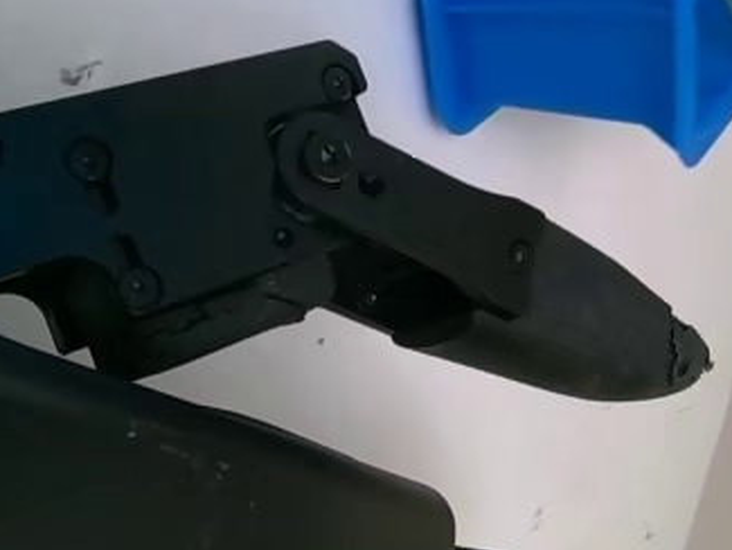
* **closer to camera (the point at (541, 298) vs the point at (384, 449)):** the point at (541, 298)
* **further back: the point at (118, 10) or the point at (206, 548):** the point at (118, 10)
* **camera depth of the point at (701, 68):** 0.235 m
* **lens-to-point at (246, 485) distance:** 0.071 m
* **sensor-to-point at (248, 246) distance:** 0.084 m
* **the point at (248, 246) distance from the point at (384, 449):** 0.168 m
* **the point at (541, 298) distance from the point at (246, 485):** 0.045 m
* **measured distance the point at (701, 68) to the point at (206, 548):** 0.210 m
